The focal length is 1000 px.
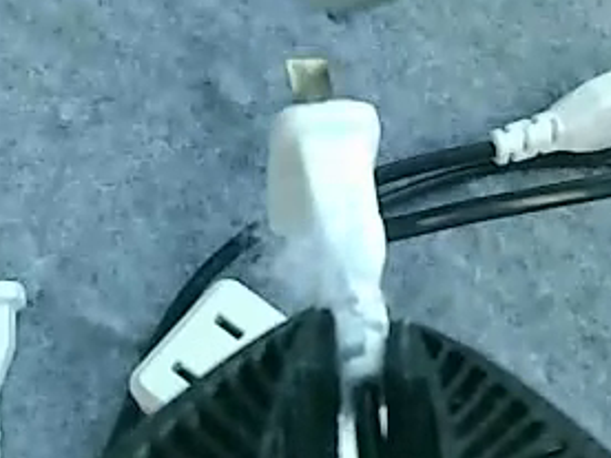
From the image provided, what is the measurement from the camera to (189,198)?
0.752 feet

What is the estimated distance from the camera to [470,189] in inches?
9.16

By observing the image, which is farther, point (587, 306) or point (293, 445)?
point (587, 306)

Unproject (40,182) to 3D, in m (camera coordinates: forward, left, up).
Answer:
(0.229, 0.057, 0.011)

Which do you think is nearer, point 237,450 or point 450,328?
point 237,450

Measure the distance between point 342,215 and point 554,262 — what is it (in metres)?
0.106

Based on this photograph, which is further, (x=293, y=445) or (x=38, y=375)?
(x=38, y=375)

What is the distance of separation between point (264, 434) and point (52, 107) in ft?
0.482

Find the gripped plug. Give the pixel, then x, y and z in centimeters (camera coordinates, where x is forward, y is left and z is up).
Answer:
[328, 182], at (13.7, -0.3, 0.6)

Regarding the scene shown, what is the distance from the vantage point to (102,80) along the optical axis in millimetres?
239

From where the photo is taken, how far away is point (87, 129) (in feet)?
0.768

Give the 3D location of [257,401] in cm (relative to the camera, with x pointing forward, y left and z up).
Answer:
(11.3, 0.5, -1.9)

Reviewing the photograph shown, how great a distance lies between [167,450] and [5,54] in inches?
6.31

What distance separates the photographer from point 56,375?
8.39 inches

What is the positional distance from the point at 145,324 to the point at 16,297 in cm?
2.6

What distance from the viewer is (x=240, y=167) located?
233mm

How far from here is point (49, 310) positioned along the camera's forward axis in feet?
0.715

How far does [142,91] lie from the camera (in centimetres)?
23.8
